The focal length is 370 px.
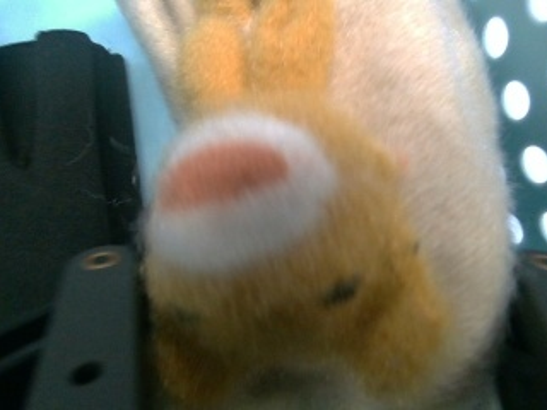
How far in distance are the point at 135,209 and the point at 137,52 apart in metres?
0.06

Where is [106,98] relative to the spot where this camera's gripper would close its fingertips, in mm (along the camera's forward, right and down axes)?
(0, -55, -26)

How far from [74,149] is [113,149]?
12mm

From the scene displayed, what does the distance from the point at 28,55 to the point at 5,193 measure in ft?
0.13

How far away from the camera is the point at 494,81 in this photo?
7.7 centimetres

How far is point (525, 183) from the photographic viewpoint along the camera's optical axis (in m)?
0.08

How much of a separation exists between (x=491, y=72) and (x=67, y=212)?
10.2 centimetres

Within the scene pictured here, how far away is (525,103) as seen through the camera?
7.8 centimetres

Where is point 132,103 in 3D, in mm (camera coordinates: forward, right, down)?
(122, -46, -33)

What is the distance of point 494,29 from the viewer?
75 mm

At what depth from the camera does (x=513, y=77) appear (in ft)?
0.26

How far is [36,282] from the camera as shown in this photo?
3.43 inches

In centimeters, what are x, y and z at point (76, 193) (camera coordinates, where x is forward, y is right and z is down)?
(9.2, -4.9, -0.3)

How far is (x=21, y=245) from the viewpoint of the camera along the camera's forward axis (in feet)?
0.29

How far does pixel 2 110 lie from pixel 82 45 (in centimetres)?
2.8

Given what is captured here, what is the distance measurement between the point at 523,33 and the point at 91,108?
0.10 m

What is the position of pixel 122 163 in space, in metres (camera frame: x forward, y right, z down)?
(0.109, -0.044, -0.012)

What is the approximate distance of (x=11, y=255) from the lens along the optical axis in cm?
8.8

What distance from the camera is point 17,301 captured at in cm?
8.7

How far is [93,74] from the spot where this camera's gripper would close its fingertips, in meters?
0.07
